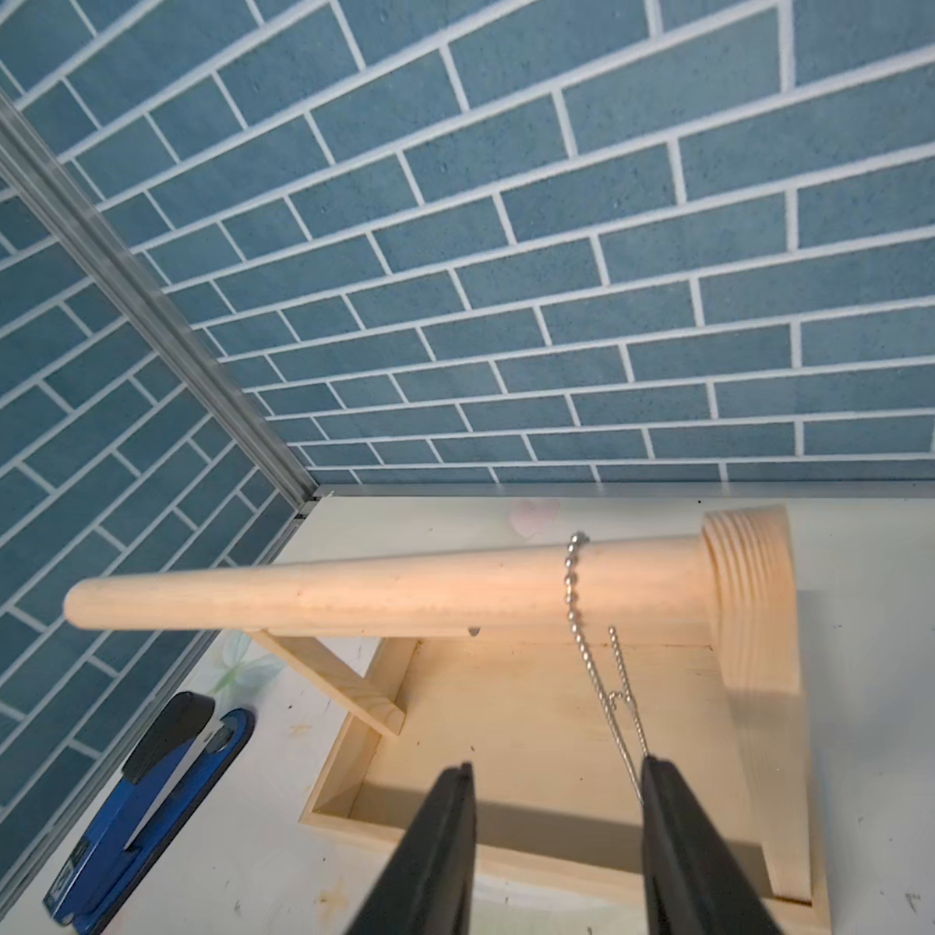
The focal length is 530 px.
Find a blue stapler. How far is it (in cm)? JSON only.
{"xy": [154, 800], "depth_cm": 39.8}
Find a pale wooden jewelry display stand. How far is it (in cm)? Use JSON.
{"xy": [486, 699], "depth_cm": 39.3}
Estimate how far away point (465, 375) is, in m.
0.506
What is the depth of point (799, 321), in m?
0.364
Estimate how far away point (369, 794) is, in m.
0.372
